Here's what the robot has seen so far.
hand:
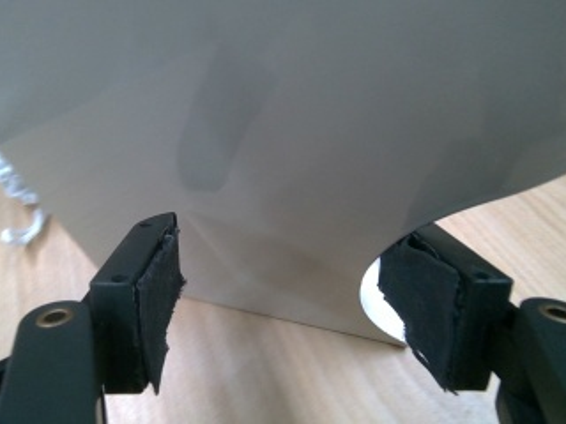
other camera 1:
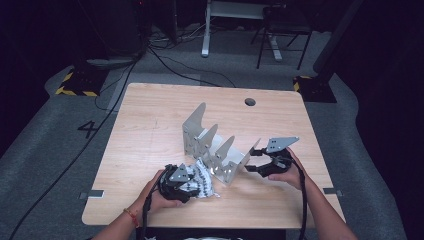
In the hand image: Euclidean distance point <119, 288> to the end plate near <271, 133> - 41 mm
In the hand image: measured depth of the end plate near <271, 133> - 78 mm
